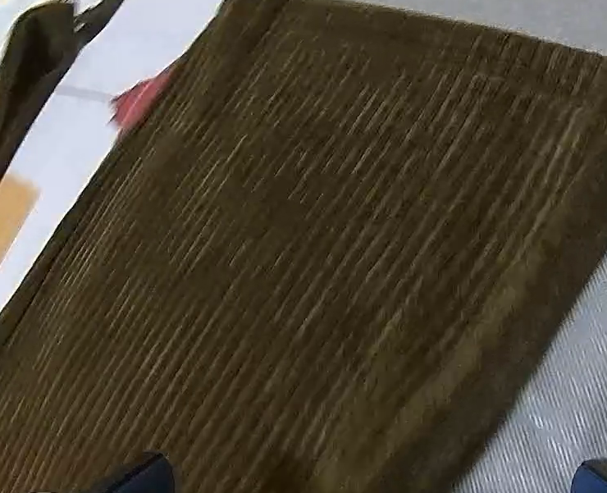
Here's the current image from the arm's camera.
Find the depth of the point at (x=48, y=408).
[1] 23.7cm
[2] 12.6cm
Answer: [1]
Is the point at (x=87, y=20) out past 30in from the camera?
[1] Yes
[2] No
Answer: [2]
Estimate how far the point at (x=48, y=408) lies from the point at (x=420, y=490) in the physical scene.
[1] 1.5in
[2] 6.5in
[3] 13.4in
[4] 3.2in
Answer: [2]
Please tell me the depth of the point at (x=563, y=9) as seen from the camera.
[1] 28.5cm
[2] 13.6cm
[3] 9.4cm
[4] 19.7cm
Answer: [4]
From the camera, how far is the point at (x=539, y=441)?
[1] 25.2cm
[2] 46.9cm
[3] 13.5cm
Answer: [3]
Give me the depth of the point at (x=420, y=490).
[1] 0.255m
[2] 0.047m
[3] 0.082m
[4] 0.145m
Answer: [4]
